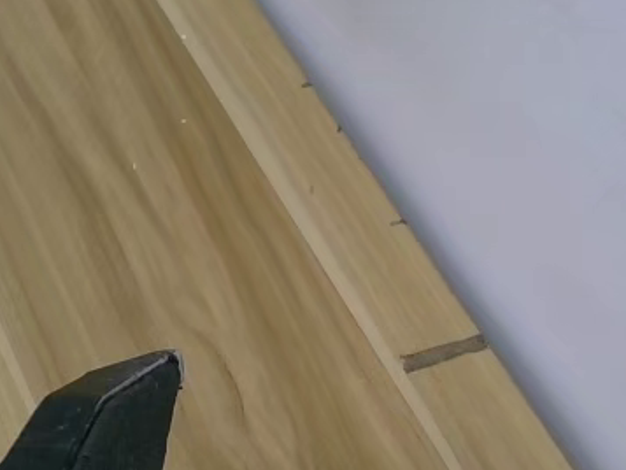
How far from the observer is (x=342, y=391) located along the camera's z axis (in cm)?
29.6

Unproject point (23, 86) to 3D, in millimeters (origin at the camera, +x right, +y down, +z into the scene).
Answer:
(-141, -72, 352)

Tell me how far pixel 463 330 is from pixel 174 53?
0.213 metres

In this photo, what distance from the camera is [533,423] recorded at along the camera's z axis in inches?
12.18

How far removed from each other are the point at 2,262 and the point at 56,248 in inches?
0.88

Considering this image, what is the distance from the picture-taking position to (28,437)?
0.072m

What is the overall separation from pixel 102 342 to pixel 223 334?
1.96 inches

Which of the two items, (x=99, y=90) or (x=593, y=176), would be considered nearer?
(x=593, y=176)

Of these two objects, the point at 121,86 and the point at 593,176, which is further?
the point at 121,86

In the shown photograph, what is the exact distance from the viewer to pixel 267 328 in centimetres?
30.6

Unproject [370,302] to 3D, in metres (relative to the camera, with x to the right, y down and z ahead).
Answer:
(0.028, 0.033, 0.325)

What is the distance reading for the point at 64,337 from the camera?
28.6 centimetres

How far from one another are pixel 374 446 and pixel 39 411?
0.742 feet

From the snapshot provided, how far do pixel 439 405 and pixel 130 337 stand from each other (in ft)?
0.451

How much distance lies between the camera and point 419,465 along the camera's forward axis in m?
0.284

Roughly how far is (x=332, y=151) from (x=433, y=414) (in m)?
0.151

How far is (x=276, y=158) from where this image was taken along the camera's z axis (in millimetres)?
362

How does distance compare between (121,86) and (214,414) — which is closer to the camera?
(214,414)

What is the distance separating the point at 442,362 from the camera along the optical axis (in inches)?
12.44

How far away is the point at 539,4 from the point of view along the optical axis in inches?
11.00

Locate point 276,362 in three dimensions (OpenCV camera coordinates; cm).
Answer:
(-1.6, 5.6, 29.8)
